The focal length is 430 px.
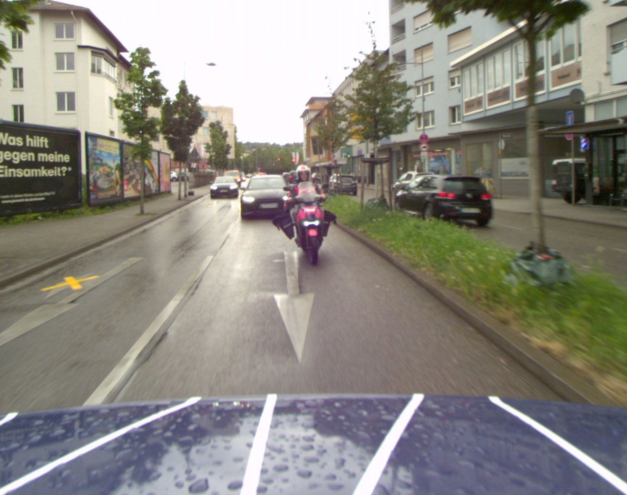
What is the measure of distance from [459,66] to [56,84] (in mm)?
37729

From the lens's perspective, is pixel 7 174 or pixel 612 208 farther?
pixel 612 208

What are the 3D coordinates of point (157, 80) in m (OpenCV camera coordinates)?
(-6.23, -6.58, 15.82)

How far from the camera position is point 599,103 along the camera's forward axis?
1779cm

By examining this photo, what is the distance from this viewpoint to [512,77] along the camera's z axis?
24065 millimetres

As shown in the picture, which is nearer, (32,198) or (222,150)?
(32,198)

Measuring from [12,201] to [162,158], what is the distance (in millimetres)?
15452

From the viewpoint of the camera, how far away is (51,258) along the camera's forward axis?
27.9 ft

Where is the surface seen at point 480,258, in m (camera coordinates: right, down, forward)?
(2.42, 0.11, 6.83)

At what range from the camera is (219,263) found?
327 inches

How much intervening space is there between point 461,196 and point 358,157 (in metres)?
46.3

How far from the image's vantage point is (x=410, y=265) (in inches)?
281

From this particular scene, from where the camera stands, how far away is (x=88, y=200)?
15.1 meters

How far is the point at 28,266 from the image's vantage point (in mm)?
7781

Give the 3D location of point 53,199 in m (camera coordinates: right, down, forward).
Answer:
(-8.72, -1.57, 13.59)

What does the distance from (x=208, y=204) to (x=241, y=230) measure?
11598 millimetres

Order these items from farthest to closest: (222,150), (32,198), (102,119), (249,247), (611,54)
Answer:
(222,150), (102,119), (611,54), (32,198), (249,247)

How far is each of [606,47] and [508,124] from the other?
9802 millimetres

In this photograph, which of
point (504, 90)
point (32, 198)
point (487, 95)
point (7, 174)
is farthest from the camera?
point (487, 95)

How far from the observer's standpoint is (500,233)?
39.4ft

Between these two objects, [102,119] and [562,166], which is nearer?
[562,166]

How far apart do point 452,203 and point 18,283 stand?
9.62 meters

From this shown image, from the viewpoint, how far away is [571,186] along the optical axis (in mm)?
20066
